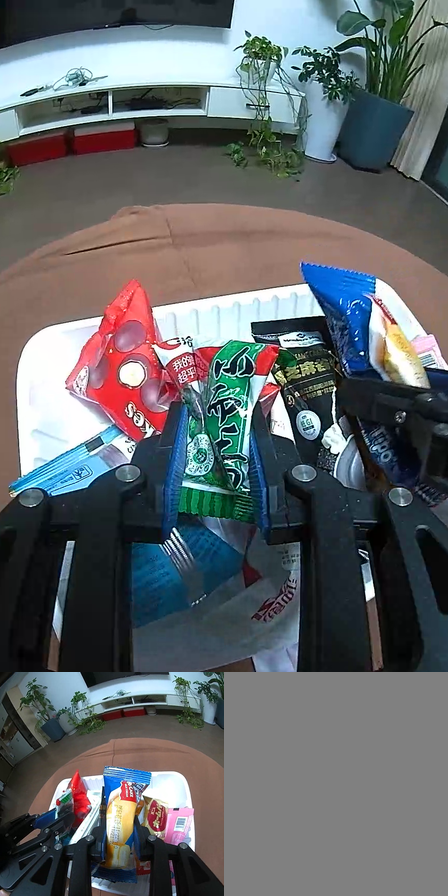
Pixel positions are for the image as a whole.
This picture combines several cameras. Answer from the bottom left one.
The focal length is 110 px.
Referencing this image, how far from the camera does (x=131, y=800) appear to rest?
0.321ft

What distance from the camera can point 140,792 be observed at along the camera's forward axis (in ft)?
0.358

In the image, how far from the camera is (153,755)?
242 millimetres

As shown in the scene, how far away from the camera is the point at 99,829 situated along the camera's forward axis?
8.8 cm

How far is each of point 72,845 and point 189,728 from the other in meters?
1.684

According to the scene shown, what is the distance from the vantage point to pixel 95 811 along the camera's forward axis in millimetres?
154

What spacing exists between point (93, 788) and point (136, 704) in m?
1.736

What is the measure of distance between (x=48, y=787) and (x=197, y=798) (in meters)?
0.412

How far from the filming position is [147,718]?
1.427m

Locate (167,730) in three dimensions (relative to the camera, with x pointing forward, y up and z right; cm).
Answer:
(109.8, 71.0, 70.2)

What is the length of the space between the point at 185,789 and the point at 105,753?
0.782 feet

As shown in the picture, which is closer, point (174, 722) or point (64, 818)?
point (64, 818)

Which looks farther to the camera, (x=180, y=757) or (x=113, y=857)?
(x=180, y=757)

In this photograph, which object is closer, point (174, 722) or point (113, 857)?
point (113, 857)

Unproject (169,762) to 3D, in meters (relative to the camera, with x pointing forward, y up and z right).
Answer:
(0.216, 0.052, 0.131)

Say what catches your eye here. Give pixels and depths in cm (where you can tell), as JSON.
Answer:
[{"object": "blue cake packet", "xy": [121, 808], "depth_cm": 9.4}, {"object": "green packet", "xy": [65, 799]}]

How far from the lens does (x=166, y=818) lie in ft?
0.405

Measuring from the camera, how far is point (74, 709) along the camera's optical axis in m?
1.544
